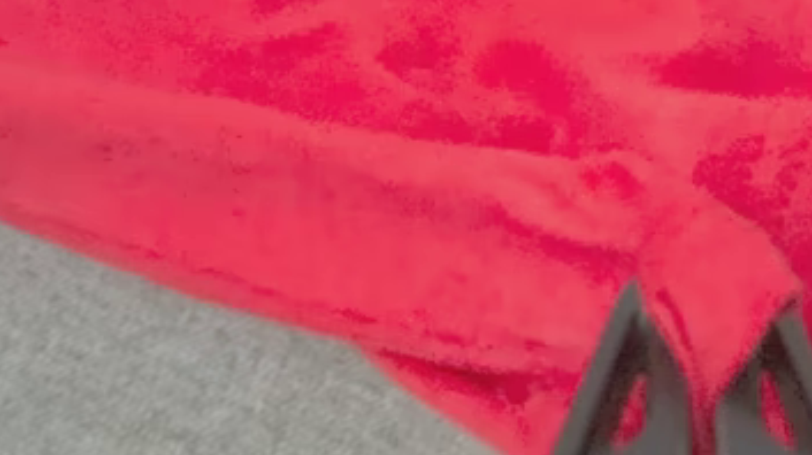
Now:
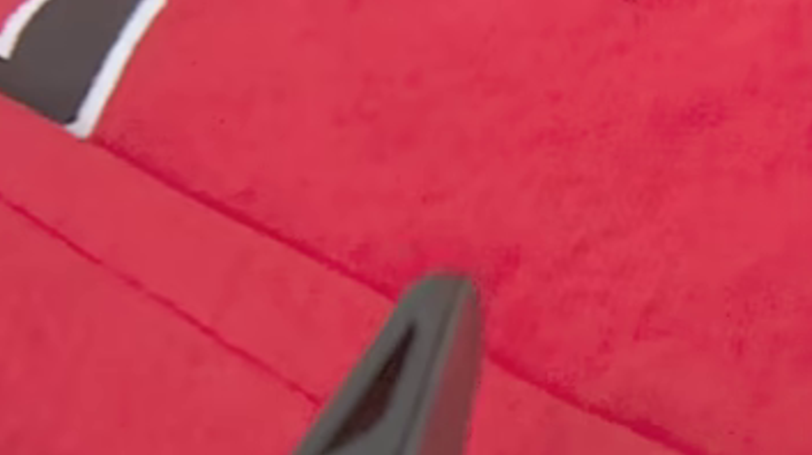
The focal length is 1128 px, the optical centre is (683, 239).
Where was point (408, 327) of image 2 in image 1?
on the gripper
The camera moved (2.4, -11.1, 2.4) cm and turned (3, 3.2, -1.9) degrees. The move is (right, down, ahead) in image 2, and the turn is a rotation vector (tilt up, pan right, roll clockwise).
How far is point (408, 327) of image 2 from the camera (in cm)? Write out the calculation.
Same point in image 1: it moves with the camera, so can't triangulate
Depth ≈ 9.9 cm
